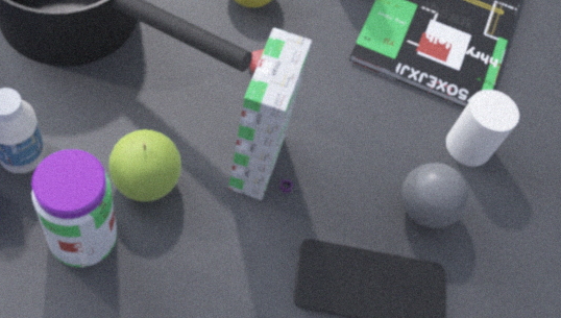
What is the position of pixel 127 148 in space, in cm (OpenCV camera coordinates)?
(-14.9, -1.0, 68.2)

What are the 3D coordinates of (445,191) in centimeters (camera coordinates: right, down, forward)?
(16.3, 3.2, 70.8)

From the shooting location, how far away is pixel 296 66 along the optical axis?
62.2 cm

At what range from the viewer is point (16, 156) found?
27.24 inches

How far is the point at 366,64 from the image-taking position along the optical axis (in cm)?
85.0

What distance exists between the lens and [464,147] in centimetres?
78.2

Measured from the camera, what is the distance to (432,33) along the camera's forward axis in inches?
34.63

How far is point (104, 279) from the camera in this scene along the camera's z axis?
68.1 cm

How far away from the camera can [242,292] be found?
2.281 ft

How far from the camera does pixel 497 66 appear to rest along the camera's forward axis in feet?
2.850

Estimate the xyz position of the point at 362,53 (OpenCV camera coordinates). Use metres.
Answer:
(0.098, -0.126, 0.849)

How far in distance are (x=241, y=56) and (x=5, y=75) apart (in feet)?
0.941

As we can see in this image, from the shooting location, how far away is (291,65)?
62.2 centimetres
